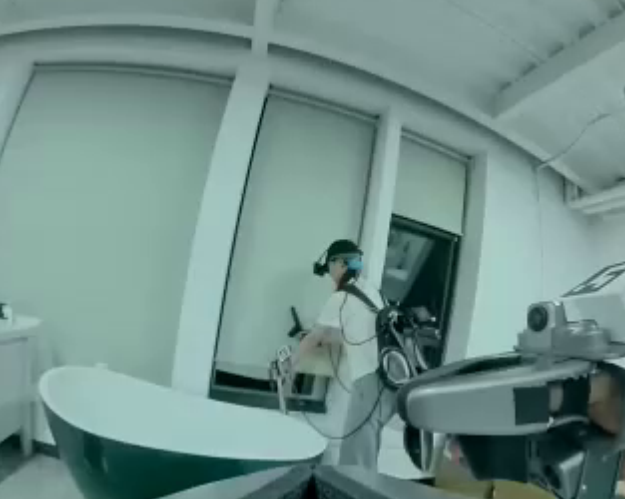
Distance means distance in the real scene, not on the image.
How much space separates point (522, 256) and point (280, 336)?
1.923m

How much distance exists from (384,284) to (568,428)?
1.980 meters

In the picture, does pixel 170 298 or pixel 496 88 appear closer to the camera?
pixel 170 298

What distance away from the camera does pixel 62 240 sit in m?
1.558

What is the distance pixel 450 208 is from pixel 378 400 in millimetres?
1617

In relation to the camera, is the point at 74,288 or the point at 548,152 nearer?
the point at 74,288

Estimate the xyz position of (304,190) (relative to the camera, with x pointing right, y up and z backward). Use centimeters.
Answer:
(-5.1, 38.4, -199.1)

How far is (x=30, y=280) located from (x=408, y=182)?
2.600 meters

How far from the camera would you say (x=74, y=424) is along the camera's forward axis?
69.6 centimetres

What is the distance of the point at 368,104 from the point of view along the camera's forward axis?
208.3 centimetres

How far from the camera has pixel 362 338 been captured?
1.344 meters

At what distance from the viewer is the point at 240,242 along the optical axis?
72.64 inches

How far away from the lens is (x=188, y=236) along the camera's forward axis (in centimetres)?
175.1

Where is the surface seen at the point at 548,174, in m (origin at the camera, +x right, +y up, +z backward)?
(2.071, 0.758, -2.354)

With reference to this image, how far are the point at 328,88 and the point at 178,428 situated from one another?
87.42 inches

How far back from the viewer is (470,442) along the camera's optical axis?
153mm

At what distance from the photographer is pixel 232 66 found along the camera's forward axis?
1.885 m

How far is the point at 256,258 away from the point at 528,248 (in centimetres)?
206.3

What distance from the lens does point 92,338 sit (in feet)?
4.923

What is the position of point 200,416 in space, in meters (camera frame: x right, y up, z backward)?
(-0.570, -0.818, -1.300)

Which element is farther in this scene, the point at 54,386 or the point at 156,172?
the point at 156,172

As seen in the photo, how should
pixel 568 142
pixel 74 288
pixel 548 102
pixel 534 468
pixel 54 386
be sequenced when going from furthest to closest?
pixel 568 142, pixel 548 102, pixel 74 288, pixel 54 386, pixel 534 468

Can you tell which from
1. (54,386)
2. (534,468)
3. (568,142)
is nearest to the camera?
(534,468)
